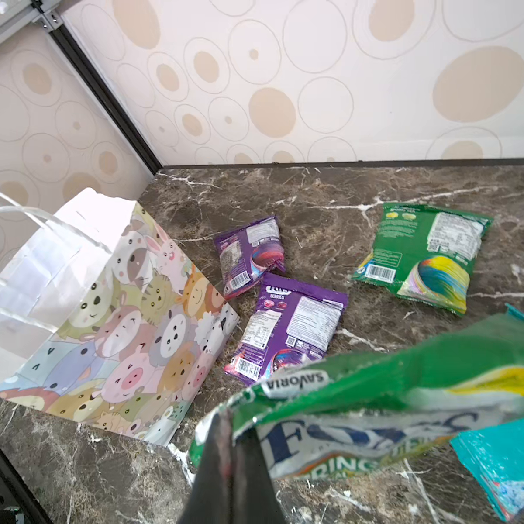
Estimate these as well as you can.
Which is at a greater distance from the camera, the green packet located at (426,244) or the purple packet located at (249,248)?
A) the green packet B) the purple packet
B)
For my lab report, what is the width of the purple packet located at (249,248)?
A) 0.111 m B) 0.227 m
A)
